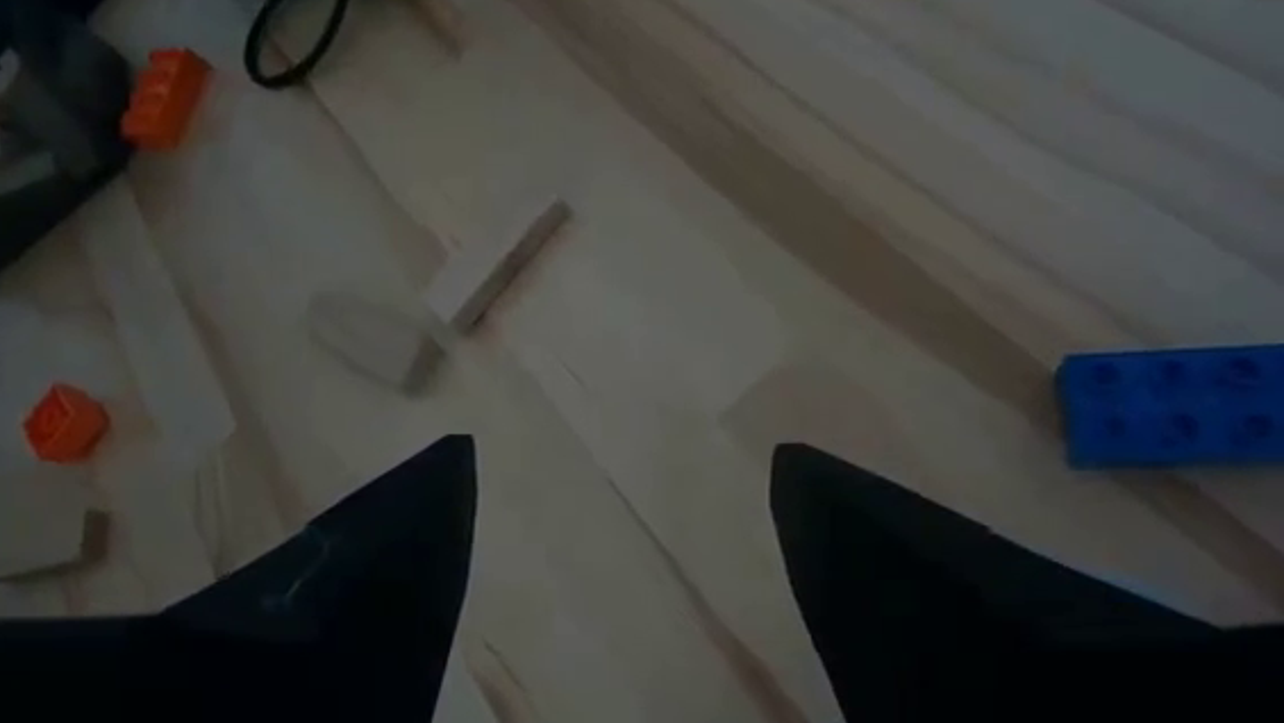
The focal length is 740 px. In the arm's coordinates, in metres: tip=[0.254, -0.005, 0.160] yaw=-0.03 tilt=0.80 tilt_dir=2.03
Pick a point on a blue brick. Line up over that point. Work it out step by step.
Blue brick: pixel (1180, 405)
Going straight down, the gripper lands at: (806, 535)
Gap right in the image ≈ 0.110 m
Gap up in the image ≈ 0.032 m
Image right, in the arm's axes = (cos(yaw), sin(yaw)) = (cos(-0.03), sin(-0.03)) = (1.000, -0.030)
Image up, in the arm's axes = (-sin(yaw), cos(yaw)) = (0.030, 1.000)
Move = gap right × image right + gap up × image up = 0.110 × (1.000, -0.030) + 0.032 × (0.030, 1.000) = (0.111, 0.029) m
Target = tip + move = (0.254, -0.005) + (0.111, 0.029) = (0.365, 0.024) m
Distance to move = √(0.111² + 0.029²) = 0.115 m
Lined up before moving (within 0.02 m)? 0.115 ≥ 0.02, so no
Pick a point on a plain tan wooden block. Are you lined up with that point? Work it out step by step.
Plain tan wooden block: pixel (482, 267)
Going straight down, the gripper lands at: (806, 535)
Gap right in the image ≈ -0.128 m
Gap up in the image ≈ 0.119 m
Image right, in the arm's axes = (cos(yaw), sin(yaw)) = (cos(-0.03), sin(-0.03)) = (1.000, -0.030)
Image up, in the arm's axes = (-sin(yaw), cos(yaw)) = (0.030, 1.000)
Move = gap right × image right + gap up × image up = -0.128 × (1.000, -0.030) + 0.119 × (0.030, 1.000) = (-0.124, 0.123) m
Target = tip + move = (0.254, -0.005) + (-0.124, 0.123) = (0.130, 0.118) m
Distance to move = √((-0.124)² + 0.123²) = 0.175 m
Lined up (within 0.02 m)? 0.175 ≥ 0.02, so no
